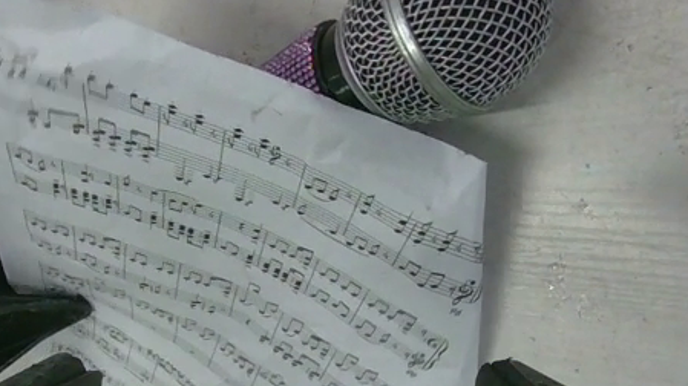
Q: If this were one lens of a stereo pair, which would show the larger disparity between left and right images: the sheet-music page near x=255, y=219 or the microphone near x=429, y=48?
A: The microphone.
Q: Looking at this photo, which side of the sheet-music page near x=255, y=219 holds the microphone near x=429, y=48, right or left?
A: Right.
Q: With equal real widths, which would appear narrower in the image: the microphone near x=429, y=48 or the sheet-music page near x=255, y=219?
A: The sheet-music page.
Q: If one person said the microphone near x=429, y=48 is left of the sheet-music page near x=255, y=219 and another said the sheet-music page near x=255, y=219 is left of the microphone near x=429, y=48, which claim would be wrong, the second claim or the first claim?
A: The first claim.
Q: After rotating the image 180 degrees, would the microphone near x=429, y=48 be shown lower than the sheet-music page near x=255, y=219?
A: Yes.
